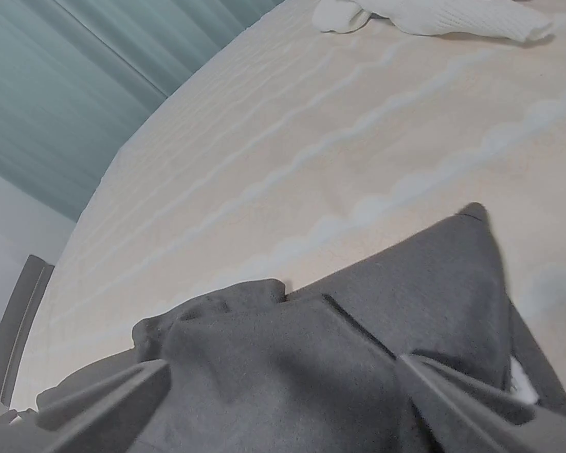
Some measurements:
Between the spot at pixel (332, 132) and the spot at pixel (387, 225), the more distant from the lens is the spot at pixel (332, 132).
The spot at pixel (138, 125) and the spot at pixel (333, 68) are 1632mm apart.
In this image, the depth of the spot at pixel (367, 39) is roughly 255mm.
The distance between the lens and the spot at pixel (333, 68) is 262mm.
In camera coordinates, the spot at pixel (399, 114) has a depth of 171mm.
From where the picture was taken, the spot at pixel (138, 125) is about 1490mm away.
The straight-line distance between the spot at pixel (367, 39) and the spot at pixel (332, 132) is 153mm.
